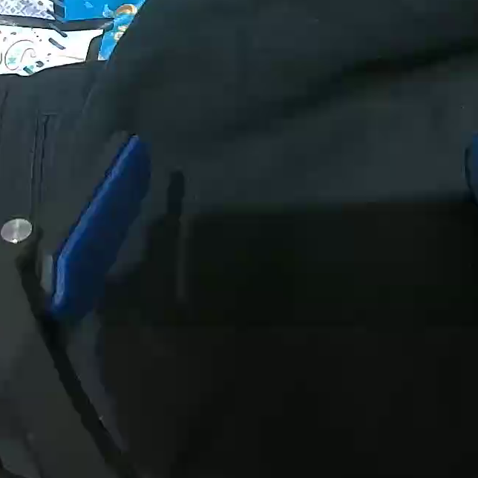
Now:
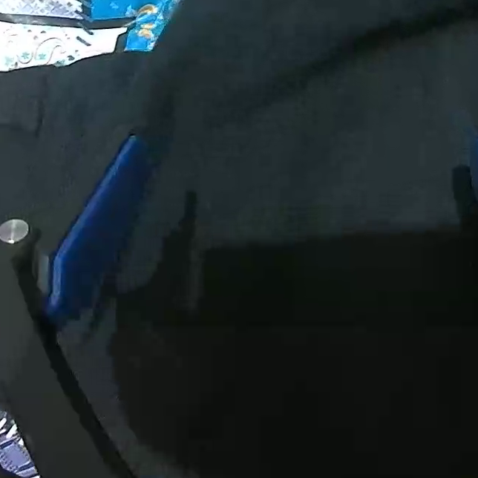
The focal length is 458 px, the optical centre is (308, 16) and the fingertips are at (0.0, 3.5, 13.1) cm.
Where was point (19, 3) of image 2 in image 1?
out of view
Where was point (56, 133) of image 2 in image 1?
[22, 145]
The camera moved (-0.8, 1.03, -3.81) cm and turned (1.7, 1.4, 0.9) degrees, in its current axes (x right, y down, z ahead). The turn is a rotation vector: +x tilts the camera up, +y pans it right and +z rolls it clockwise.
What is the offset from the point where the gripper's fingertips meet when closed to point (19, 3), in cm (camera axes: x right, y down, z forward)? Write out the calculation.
Match in image 1: out of view, so can't triangulate
Depth by eye ≈ 27.8 cm
Right of the camera ≈ -20.5 cm
Down from the camera ≈ -1.0 cm
From the fingertips = (right, down, depth) − fingertips = (-20.5, -1.0, 27.8) − (0.0, 3.5, 13.1) = (-20.5, -4.5, 14.7) cm
Between the fingers? no
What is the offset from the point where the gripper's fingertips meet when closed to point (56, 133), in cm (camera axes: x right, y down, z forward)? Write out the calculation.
Match in image 1: (22, 145)
Lens distortion: too large to triangulate
Depth by eye ≈ 19.6 cm
Right of the camera ≈ -12.4 cm
Down from the camera ≈ 5.7 cm
From the fingertips = (right, down, depth) − fingertips = (-12.4, 5.7, 19.6) − (0.0, 3.5, 13.1) = (-12.4, 2.2, 6.5) cm
Between the fingers? no
